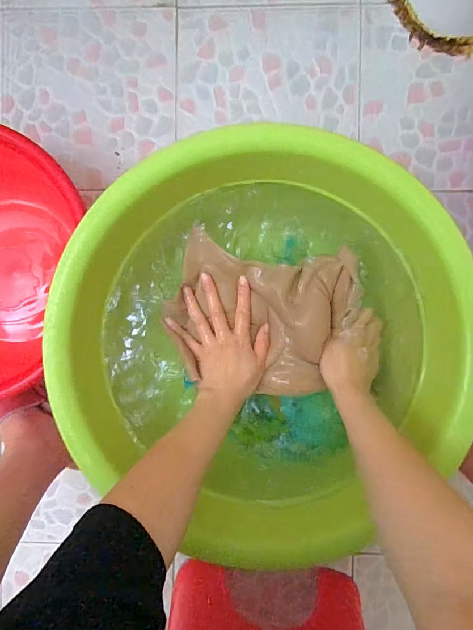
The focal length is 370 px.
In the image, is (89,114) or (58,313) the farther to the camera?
(89,114)

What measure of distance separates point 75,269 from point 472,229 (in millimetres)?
597

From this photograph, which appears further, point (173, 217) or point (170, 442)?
point (173, 217)

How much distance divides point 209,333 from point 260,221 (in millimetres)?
162

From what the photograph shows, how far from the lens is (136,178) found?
42.6cm

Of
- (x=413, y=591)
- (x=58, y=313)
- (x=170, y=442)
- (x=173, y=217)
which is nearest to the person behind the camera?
(x=413, y=591)

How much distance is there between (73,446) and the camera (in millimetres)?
424

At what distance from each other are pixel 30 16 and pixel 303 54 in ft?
1.479

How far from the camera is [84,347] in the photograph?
444mm

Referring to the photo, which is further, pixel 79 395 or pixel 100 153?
pixel 100 153

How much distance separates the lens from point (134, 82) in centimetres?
60.5

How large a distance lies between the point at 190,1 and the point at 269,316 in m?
0.530

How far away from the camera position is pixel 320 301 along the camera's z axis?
0.487m

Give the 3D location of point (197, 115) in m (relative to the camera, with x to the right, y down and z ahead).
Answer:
(-0.065, -0.327, 0.606)

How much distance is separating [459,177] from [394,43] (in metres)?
0.234

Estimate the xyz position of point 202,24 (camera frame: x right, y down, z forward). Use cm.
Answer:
(-5.5, -46.7, 59.2)

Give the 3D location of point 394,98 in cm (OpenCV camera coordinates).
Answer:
(25.2, -34.6, 58.9)

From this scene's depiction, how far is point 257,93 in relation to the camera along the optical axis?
1.965ft

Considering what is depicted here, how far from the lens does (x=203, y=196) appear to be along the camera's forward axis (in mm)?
473

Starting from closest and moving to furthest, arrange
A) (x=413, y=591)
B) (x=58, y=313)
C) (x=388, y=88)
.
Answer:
(x=413, y=591) < (x=58, y=313) < (x=388, y=88)

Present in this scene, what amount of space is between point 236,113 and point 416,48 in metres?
0.294

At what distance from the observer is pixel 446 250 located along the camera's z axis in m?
0.413

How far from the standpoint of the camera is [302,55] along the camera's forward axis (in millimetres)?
592
